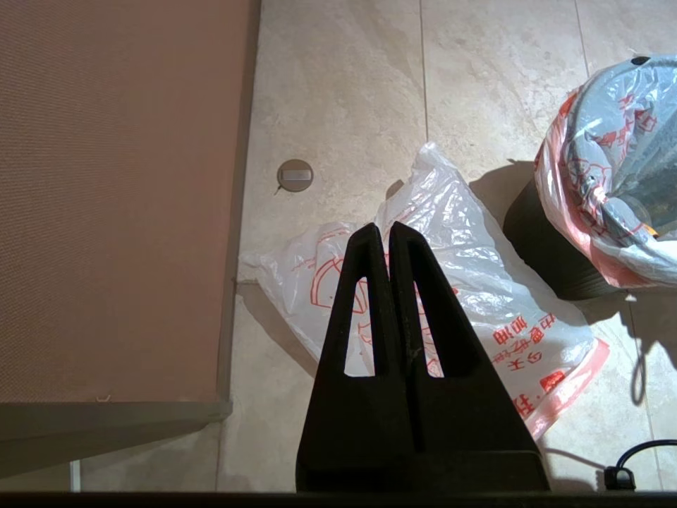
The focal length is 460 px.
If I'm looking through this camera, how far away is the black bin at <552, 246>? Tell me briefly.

Somewhere near 54.8 cm.

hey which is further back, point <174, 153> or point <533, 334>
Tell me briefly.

Point <533, 334>, it's more distant.

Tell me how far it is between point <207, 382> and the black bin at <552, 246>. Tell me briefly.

That's roughly 43.8 cm.

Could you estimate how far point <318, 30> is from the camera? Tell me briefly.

Maybe 85.2 cm.

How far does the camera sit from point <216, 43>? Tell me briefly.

Depth: 58.2 cm.

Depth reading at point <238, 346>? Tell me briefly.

It's about 65.2 cm away.

